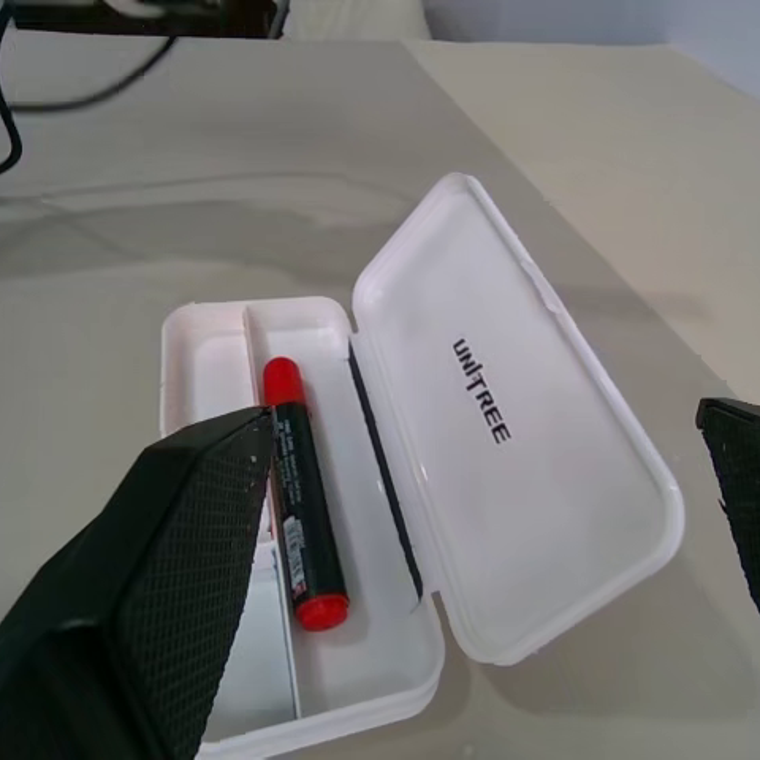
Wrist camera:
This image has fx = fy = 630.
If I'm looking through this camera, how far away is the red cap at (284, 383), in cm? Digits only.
27.8
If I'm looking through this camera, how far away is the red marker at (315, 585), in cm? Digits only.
21.5
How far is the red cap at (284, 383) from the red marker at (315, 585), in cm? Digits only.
9.7
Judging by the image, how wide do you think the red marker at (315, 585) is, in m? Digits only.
0.018
